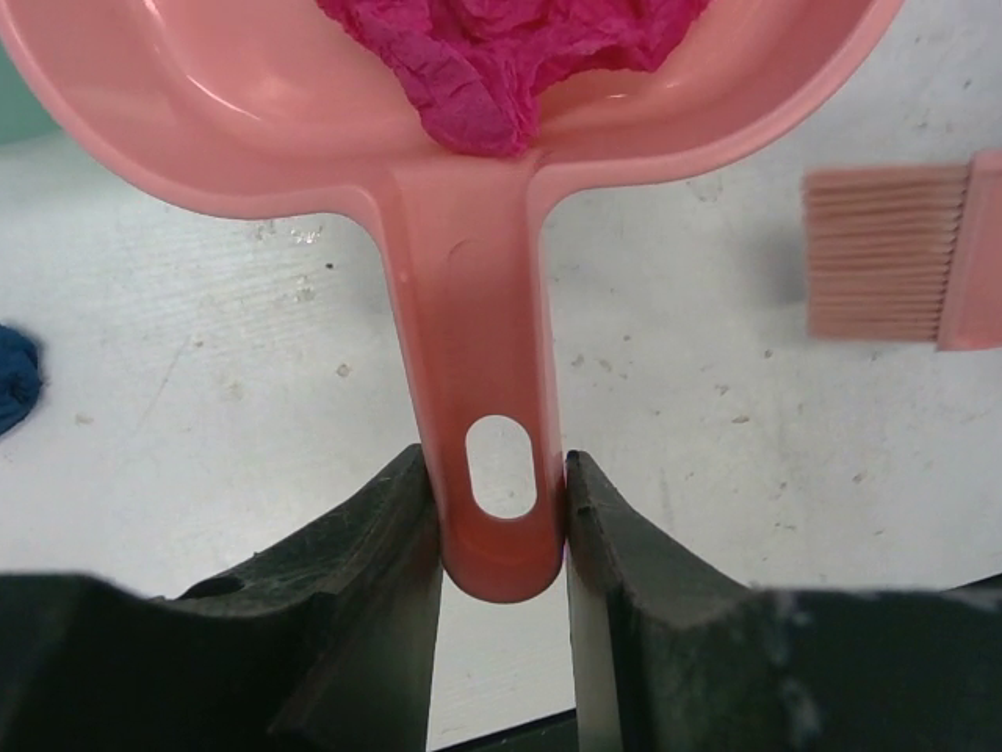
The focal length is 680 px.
Query: What's the end-to-end length of the handle @ (462, 218), in cm? Number only.
Result: 7.9
Query: I'm curious how wide the handle @ (462, 218) is. I need it in cm. Number only.
Result: 2.4
